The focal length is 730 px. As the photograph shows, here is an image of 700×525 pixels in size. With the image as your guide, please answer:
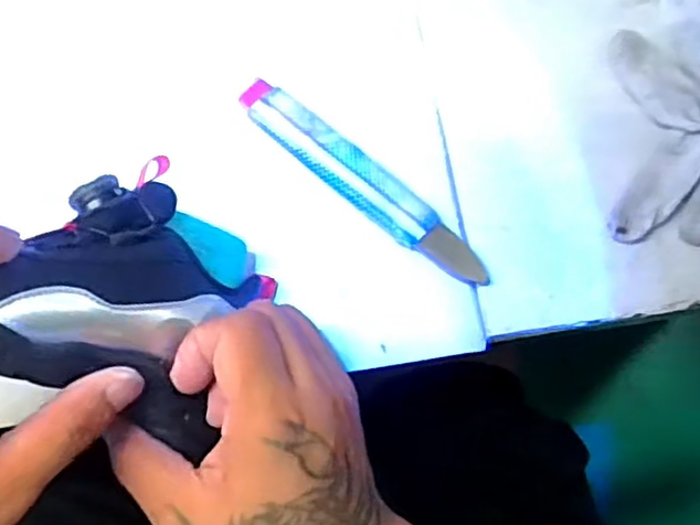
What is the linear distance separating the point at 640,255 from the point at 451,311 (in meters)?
0.111

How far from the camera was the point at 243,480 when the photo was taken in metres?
0.284

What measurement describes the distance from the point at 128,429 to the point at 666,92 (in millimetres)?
339

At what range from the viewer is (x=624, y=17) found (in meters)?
0.429

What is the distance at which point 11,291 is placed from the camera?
0.271 m

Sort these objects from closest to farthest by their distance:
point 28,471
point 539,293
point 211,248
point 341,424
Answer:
1. point 28,471
2. point 341,424
3. point 211,248
4. point 539,293

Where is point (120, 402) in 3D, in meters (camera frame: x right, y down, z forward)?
(-0.091, 0.056, 0.290)

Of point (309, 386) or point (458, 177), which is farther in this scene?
point (458, 177)

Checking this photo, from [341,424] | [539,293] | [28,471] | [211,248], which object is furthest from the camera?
[539,293]

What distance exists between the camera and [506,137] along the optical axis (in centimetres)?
41.1

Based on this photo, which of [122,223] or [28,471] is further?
[122,223]

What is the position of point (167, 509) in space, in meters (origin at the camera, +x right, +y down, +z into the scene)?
(-0.075, 0.101, 0.296)

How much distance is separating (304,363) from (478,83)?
0.675 feet

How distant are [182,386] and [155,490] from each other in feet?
0.143

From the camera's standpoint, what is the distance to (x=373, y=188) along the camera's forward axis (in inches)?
15.40

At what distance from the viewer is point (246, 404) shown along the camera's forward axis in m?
0.284

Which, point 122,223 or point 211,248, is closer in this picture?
point 122,223

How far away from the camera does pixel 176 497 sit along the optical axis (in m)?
0.297

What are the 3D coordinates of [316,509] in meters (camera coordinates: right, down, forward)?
(-0.013, 0.097, 0.285)

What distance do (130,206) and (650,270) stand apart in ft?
0.912

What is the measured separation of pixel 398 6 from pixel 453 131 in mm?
83

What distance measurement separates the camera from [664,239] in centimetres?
40.3

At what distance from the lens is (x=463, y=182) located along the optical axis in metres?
0.413
